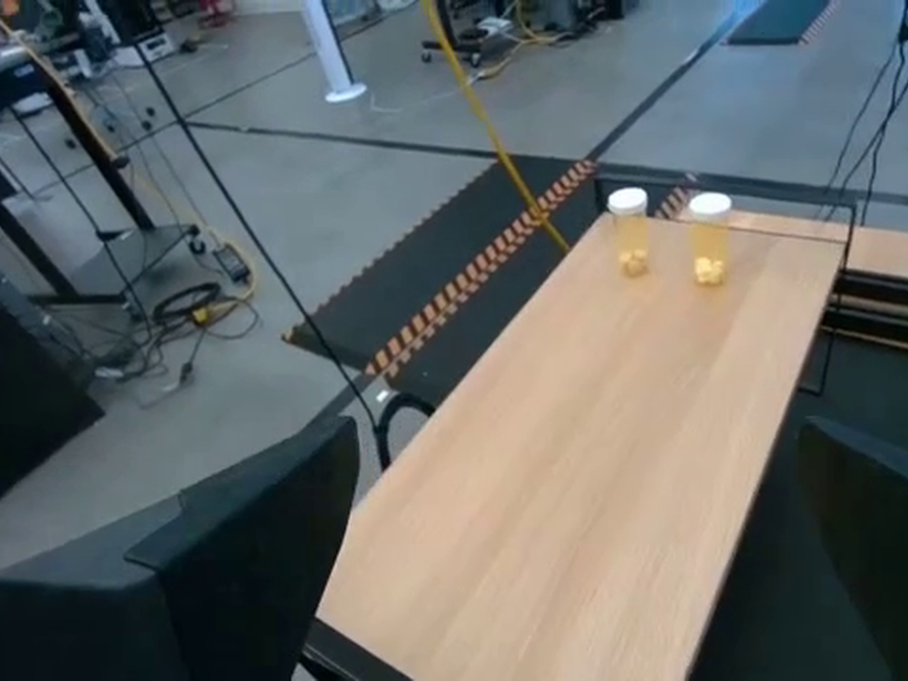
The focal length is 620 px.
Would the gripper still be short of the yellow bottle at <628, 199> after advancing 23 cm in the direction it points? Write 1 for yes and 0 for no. 1
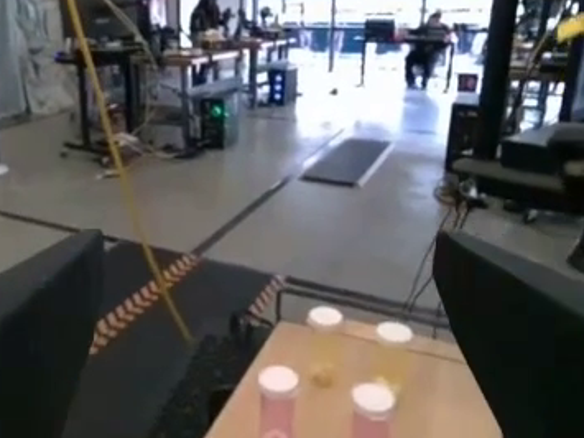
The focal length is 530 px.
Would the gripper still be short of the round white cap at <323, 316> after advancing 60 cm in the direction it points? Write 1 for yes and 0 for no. 0
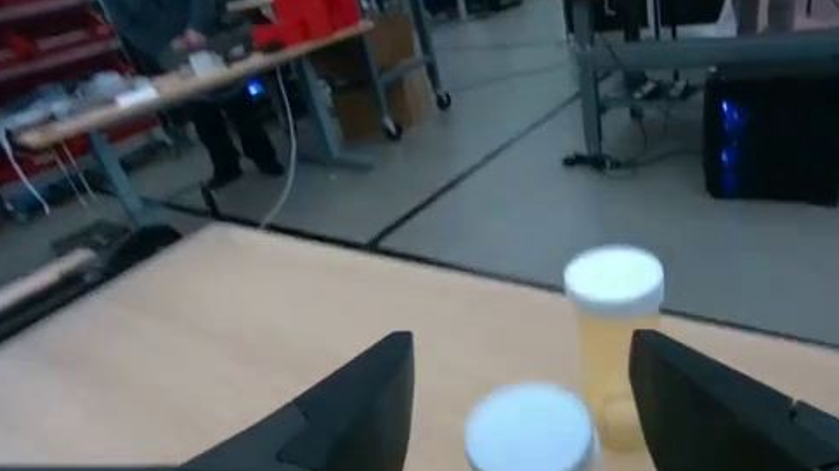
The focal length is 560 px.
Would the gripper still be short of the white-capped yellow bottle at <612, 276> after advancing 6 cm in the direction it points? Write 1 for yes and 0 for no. 0
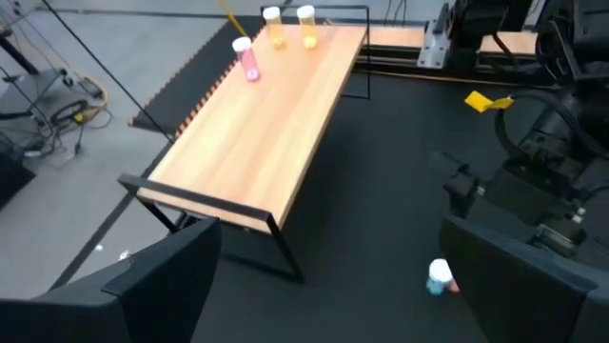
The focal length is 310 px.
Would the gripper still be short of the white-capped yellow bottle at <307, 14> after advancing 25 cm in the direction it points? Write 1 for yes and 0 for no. 1
